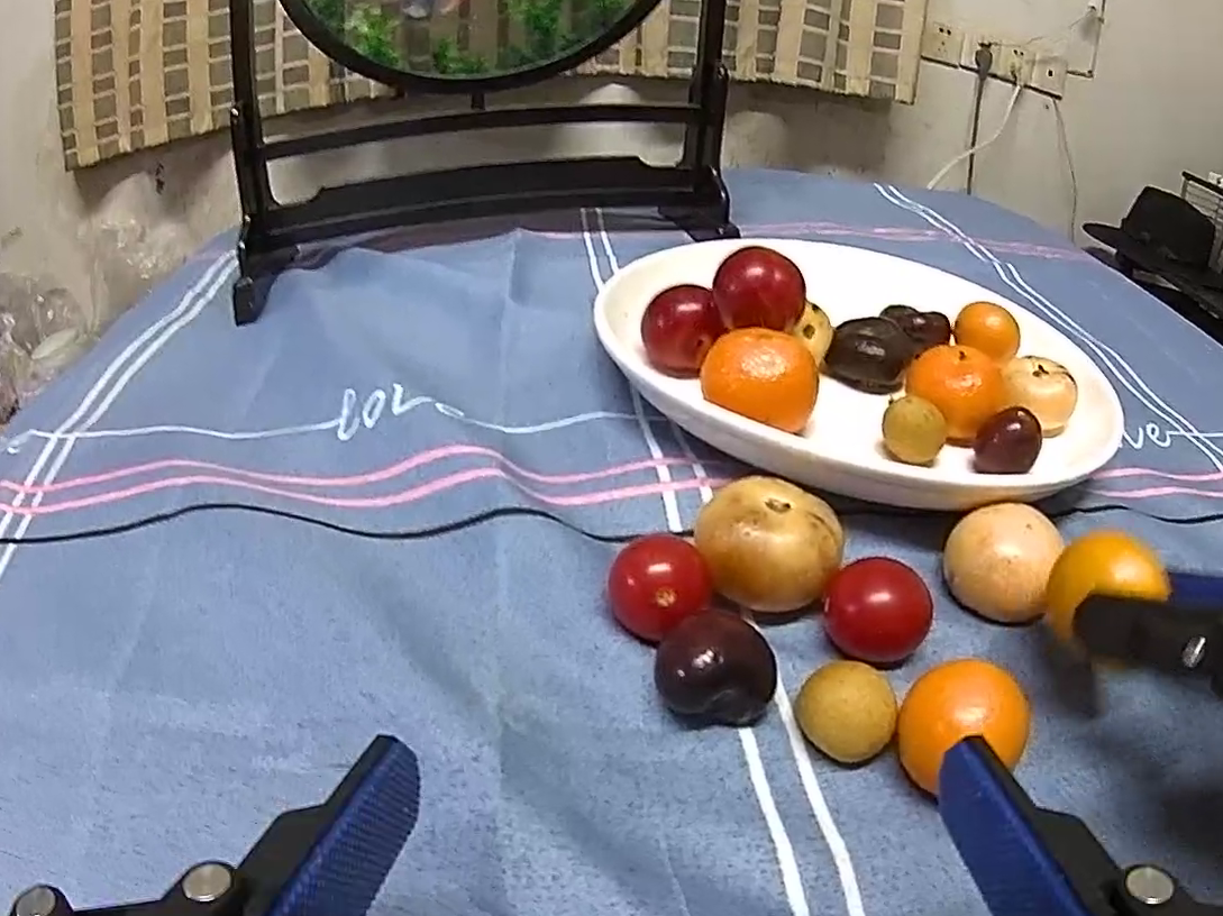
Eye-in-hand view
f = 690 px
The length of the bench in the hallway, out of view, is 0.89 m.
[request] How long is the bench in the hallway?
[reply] The bench in the hallway is 0.89 m long.
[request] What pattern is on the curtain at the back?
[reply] Rows of rectangles
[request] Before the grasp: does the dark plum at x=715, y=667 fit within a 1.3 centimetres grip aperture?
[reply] No
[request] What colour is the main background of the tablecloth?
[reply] The tablecloth is mainly blue.
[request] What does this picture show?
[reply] A gripper reaches over a cloth-covered table with assorted round fruits, some on a dish and some loose, in front of a dark framed stand.
